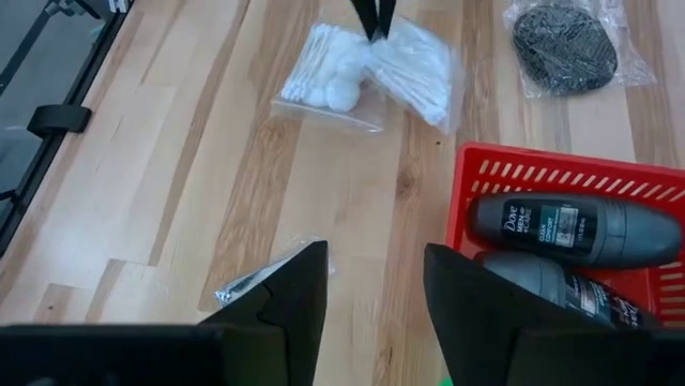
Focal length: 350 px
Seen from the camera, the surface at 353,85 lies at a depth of 30 centimetres.
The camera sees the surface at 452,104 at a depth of 29 centimetres.
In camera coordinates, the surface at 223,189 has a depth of 29 centimetres.
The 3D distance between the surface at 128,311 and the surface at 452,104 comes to 30 centimetres.
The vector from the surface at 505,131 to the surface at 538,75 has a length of 6 centimetres.
